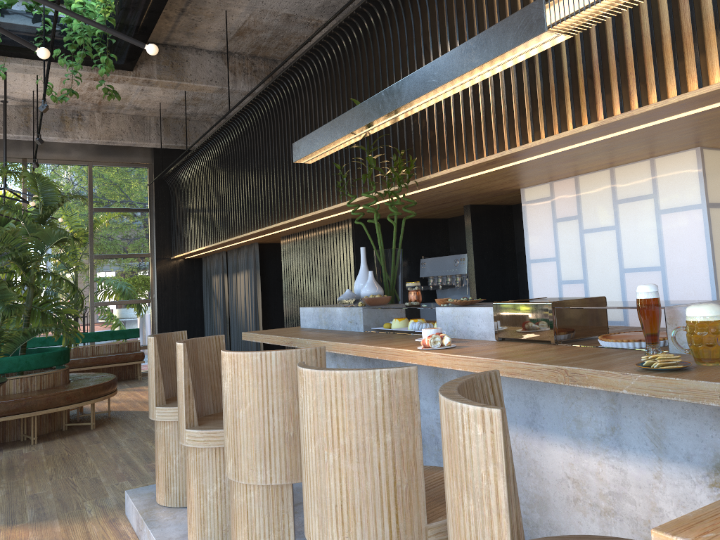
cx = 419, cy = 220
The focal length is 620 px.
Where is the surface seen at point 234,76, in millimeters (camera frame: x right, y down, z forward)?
(-2408, -1859, 8112)

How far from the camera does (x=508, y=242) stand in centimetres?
610

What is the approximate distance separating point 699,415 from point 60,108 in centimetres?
1064

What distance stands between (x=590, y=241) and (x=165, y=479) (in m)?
3.11

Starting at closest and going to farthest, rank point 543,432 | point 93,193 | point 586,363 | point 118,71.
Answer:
point 586,363
point 543,432
point 118,71
point 93,193

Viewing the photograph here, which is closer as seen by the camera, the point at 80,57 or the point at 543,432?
the point at 543,432

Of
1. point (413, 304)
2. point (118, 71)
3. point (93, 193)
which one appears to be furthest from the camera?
point (93, 193)

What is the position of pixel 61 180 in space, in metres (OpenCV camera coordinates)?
(-6.11, -0.68, 10.64)

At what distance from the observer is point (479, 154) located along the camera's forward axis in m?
3.87

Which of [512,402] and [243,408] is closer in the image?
[243,408]

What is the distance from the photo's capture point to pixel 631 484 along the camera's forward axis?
218 cm

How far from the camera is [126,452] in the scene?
218 inches

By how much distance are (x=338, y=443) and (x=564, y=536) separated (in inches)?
23.7

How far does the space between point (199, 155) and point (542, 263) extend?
6389 millimetres

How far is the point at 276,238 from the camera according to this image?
822 cm

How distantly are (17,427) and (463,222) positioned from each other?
5.04 metres

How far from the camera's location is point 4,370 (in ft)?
20.8

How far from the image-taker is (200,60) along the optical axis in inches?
311

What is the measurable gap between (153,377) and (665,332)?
2.89 m

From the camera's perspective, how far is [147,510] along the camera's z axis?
3.55 meters

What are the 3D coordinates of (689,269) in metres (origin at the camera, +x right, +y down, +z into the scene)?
(1.64, 0.30, 3.79)

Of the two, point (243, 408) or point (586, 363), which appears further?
point (243, 408)

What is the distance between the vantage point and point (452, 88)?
320 cm
